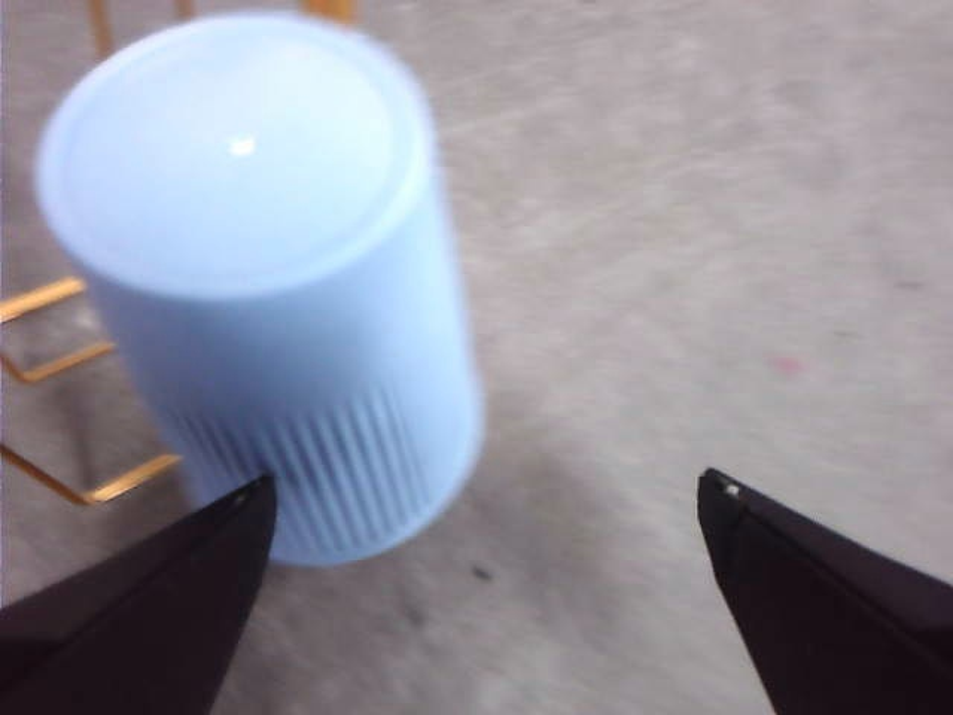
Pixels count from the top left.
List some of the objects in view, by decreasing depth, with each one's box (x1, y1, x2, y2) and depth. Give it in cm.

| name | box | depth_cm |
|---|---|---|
| gold wire rack | [0, 0, 354, 506] | 25.1 |
| light blue cylinder | [37, 13, 482, 565] | 9.6 |

